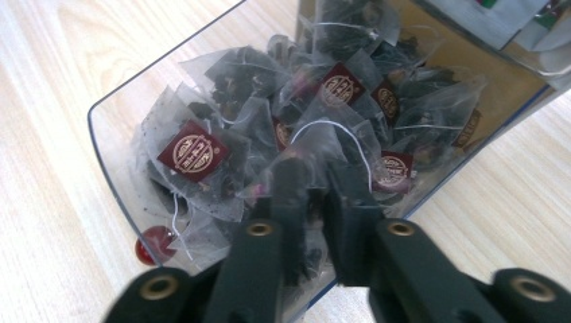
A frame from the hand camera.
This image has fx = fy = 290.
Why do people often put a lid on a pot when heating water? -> A lid keeps heat and steam in, so the water boils faster.
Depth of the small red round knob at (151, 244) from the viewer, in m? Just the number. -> 0.127
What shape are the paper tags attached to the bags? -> The tags are square.
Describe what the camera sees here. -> A clear container filled with see-through tea bags sits on a pale wooden surface, seen from above. The bags have dark contents, and dark red tags and white strings can be seen among them. Black gripper fingers reach in from the bottom of the view, and a small shiny red round object is near the lower left of the container.
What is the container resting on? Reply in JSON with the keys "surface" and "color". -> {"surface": "wood-grain tabletop or board", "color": "light beige"}
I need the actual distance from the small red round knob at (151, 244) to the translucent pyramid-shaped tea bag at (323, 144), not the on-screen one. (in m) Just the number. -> 0.086
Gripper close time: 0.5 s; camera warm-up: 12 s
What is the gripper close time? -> 0.5 s
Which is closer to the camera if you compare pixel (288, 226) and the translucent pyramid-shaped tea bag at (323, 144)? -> pixel (288, 226)
